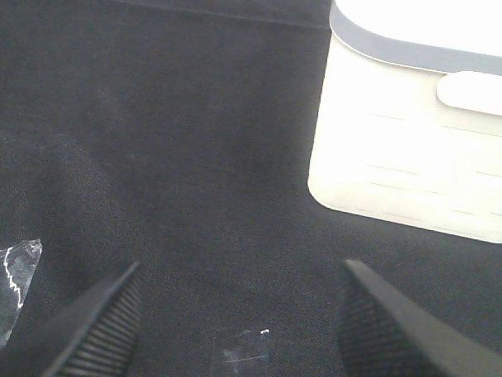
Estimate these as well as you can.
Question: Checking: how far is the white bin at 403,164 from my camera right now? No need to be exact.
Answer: approximately 0.36 meters

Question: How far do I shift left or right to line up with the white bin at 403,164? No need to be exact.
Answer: right 0.15 meters

